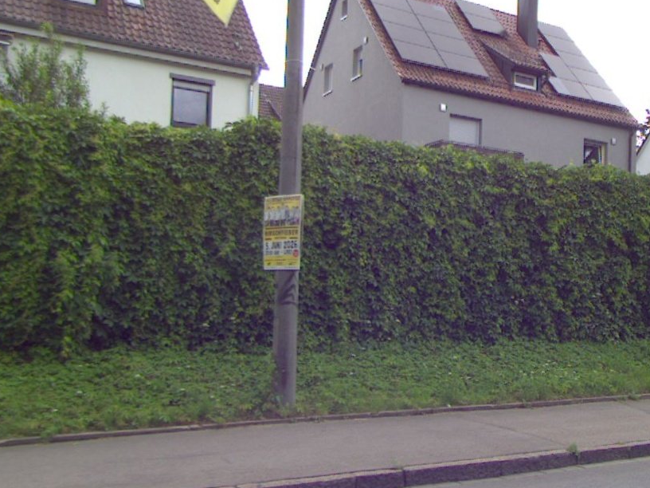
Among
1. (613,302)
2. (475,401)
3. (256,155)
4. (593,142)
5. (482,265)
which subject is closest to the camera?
(475,401)

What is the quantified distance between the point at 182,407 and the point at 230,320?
88.9 inches

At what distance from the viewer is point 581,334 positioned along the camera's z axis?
13.2 metres

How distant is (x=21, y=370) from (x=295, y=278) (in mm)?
3716

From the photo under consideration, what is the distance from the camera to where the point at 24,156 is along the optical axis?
10.1 metres

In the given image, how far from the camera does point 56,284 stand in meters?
9.71

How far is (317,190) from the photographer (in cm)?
1164

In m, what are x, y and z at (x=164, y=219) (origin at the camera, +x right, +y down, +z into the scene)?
(-2.09, -0.30, 10.75)

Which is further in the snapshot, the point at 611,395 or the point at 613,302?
the point at 613,302

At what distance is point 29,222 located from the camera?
32.7 ft

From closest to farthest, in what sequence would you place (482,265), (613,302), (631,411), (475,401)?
(631,411), (475,401), (482,265), (613,302)

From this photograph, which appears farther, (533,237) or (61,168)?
(533,237)

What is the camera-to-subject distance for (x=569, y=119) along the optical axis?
2827 cm

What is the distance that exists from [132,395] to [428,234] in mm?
5266

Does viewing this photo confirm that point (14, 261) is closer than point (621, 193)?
Yes

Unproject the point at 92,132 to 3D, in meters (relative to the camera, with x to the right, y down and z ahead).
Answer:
(-2.91, -1.34, 10.45)

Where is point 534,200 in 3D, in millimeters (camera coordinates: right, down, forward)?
(3582, -714, 13154)

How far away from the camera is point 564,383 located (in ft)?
36.3

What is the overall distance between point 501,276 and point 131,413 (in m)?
6.62

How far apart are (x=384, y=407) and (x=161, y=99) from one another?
15.0 meters

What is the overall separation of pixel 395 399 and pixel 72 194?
4724 millimetres

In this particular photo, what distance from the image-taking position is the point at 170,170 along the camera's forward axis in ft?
35.9

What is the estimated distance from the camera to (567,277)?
13.3 metres
